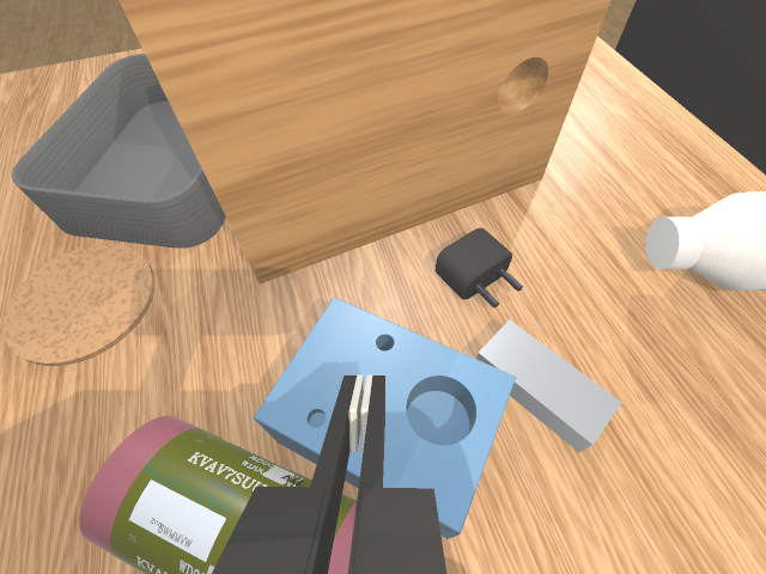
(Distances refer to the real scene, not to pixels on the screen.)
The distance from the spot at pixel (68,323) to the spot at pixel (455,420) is 232 mm.
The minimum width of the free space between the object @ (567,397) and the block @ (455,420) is 10 mm.
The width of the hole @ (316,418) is 8 mm.
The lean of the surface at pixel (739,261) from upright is 19°.
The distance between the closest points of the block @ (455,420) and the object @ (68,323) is 116 mm.
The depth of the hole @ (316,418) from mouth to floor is 5 mm.
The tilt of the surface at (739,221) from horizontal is 30°.
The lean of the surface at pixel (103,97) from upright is 0°.
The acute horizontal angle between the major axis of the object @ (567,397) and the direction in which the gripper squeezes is 44°.
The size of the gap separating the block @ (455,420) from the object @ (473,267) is 50 mm.
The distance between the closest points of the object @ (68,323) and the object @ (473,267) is 178 mm.
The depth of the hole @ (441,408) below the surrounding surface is 20 mm.
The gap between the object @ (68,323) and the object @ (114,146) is 5 mm.
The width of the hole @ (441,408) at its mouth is 29 mm.
